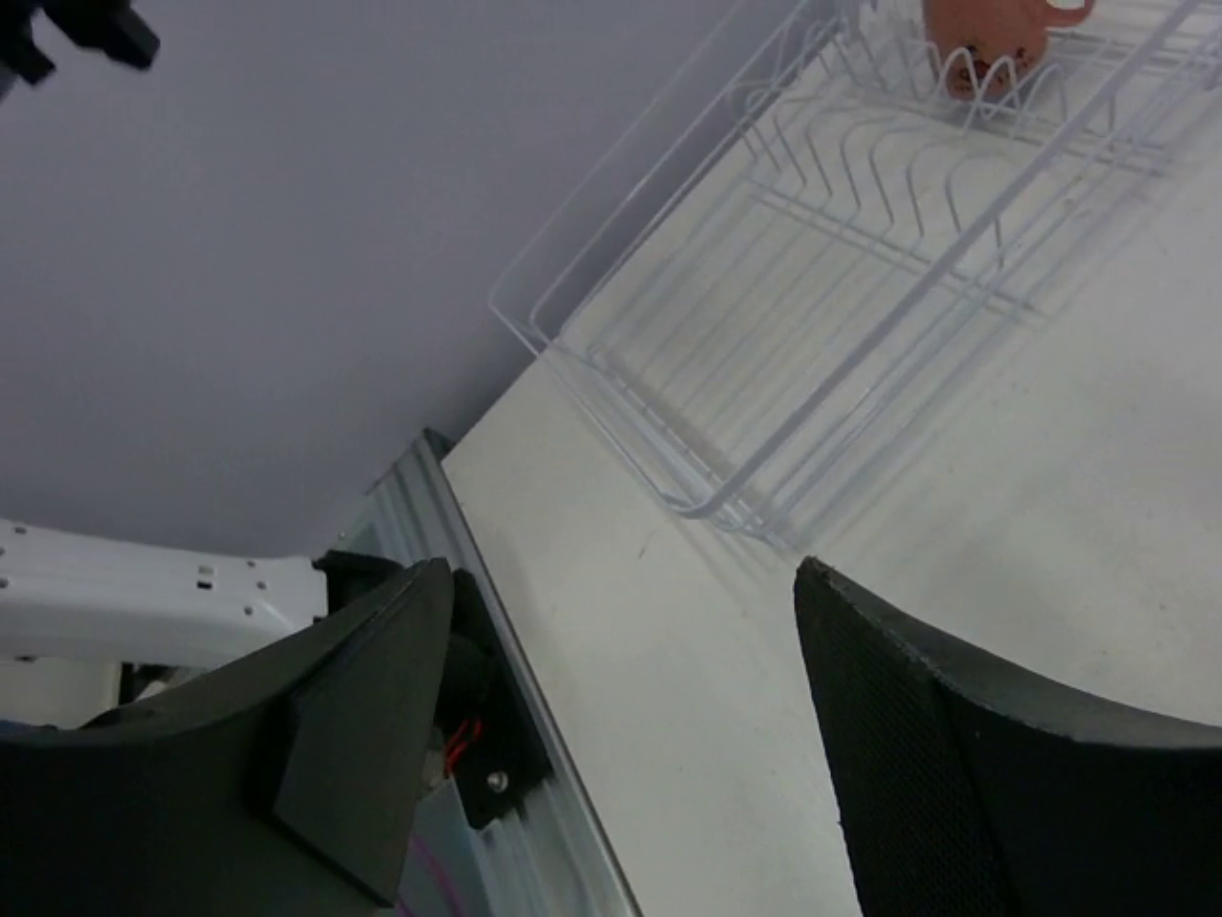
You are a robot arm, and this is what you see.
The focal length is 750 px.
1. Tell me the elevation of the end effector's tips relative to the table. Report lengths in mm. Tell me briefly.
The drop is 278 mm.
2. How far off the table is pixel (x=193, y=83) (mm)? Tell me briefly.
It's 328 mm up.
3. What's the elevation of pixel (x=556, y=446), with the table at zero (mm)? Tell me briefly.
It's 0 mm up.
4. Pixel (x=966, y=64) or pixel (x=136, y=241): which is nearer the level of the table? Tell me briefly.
It's pixel (x=966, y=64).
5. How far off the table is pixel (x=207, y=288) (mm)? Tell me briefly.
It's 240 mm up.
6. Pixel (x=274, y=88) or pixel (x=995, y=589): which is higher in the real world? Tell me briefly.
It's pixel (x=274, y=88).
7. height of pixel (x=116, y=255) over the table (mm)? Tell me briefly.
It's 301 mm up.
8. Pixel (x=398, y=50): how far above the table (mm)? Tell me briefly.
Its height is 244 mm.
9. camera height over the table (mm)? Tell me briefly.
The camera is at 387 mm.
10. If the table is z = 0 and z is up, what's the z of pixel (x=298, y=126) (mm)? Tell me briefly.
Its height is 263 mm.
